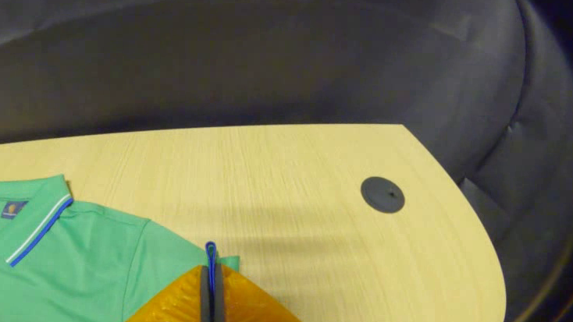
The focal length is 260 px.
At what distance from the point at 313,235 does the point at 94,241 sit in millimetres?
196

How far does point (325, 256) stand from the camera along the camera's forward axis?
0.667ft

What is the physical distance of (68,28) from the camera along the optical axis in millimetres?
169

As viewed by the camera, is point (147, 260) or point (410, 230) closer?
point (147, 260)

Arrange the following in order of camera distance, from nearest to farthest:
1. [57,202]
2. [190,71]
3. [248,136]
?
1. [57,202]
2. [190,71]
3. [248,136]

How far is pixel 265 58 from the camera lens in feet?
0.96

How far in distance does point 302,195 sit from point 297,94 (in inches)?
6.76

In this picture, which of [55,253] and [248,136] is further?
[248,136]

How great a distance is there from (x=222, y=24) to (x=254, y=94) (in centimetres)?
11.8

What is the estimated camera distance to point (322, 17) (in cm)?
26.7

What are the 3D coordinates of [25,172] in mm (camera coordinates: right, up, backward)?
(-330, -17, -191)

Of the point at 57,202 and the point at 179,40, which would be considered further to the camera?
the point at 179,40

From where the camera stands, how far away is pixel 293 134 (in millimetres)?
345

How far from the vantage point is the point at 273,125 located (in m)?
0.36

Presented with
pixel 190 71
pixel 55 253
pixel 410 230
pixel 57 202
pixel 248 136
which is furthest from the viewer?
pixel 248 136

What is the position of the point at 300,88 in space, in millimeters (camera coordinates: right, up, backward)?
(25, 114, -342)

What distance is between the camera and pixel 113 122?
0.29 meters

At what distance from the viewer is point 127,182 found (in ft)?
0.74

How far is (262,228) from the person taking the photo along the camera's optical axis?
216 millimetres

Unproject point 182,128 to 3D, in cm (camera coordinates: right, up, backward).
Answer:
(-14.8, 5.5, -33.7)

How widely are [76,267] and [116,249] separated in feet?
0.14

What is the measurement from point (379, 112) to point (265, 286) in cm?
35.8

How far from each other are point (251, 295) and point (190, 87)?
0.28 metres
